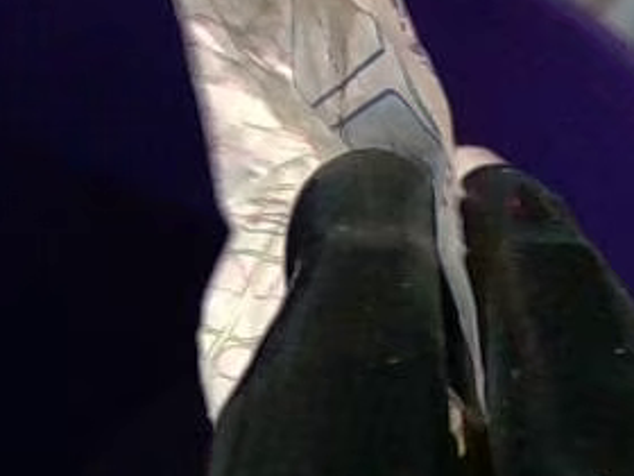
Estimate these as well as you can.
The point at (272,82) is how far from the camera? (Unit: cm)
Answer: 12.4 cm
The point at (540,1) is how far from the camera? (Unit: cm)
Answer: 30.6 cm
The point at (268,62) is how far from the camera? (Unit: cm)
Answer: 12.4 cm
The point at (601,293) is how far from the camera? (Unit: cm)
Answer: 7.0 cm
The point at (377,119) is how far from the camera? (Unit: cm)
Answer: 11.6 cm
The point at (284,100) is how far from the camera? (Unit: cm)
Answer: 12.2 cm
